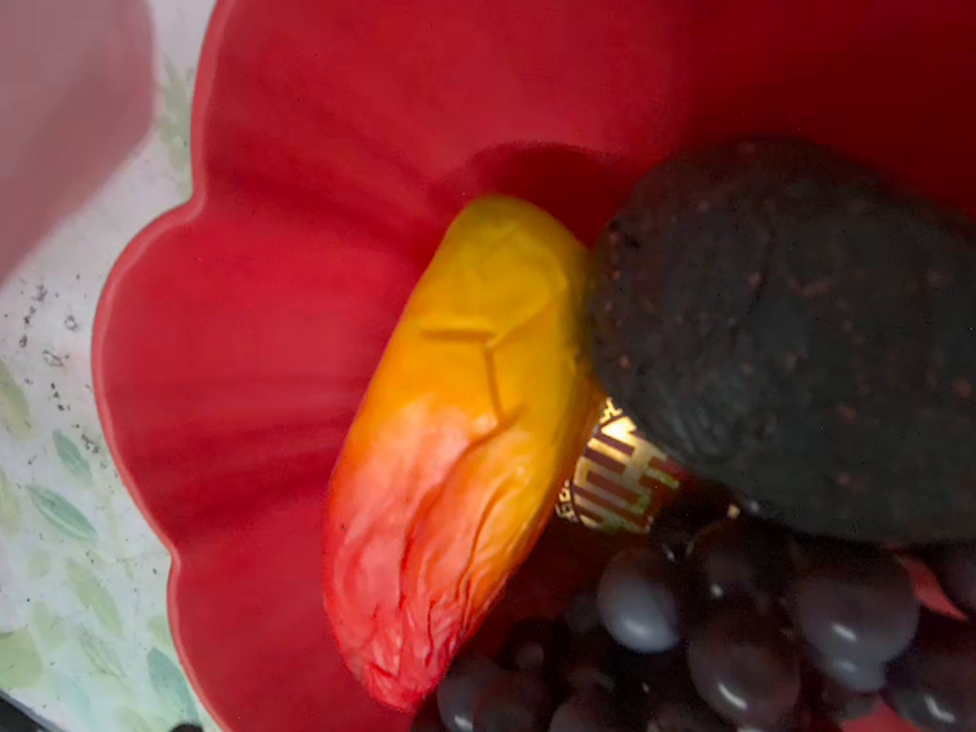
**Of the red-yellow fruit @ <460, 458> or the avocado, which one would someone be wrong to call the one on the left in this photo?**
the avocado

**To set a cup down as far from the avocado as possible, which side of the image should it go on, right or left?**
left

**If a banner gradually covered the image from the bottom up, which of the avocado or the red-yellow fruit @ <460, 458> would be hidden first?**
the red-yellow fruit

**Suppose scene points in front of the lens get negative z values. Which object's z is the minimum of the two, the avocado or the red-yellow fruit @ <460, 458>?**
the red-yellow fruit

